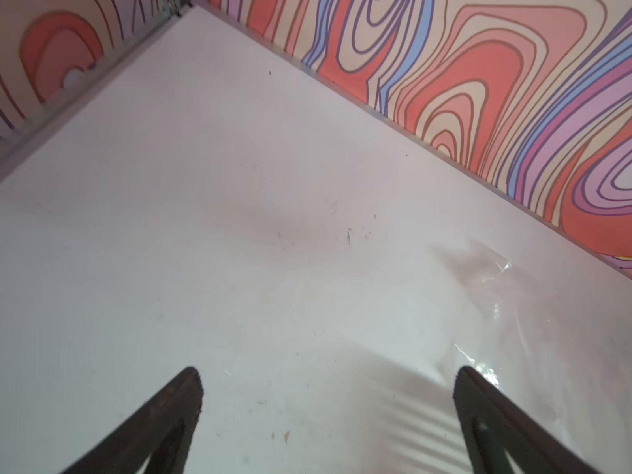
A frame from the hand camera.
Question: Do you think the point at column 60, row 192 or the point at column 502, row 179 is closer to the camera?
Answer: the point at column 60, row 192

Question: Camera-to-point at column 219, row 318 range? [cm]
Answer: approx. 25 centimetres

Question: Tell me: the point at column 445, row 411 or the point at column 529, row 71, which is nearer the camera?
Answer: the point at column 445, row 411

Question: How far off is the point at column 232, row 231 from whoever took this picture? [cm]
Answer: approx. 28 centimetres

Question: How far does the point at column 60, row 192 sit from the point at column 232, row 231? [cm]
Answer: approx. 15 centimetres

Question: So how far away from us is the point at column 42, row 412 in this picture? [cm]
Answer: approx. 20 centimetres

Question: Could you tell me how far apart the point at column 502, row 179 and the point at column 445, row 411 really are? [cm]
Answer: approx. 40 centimetres

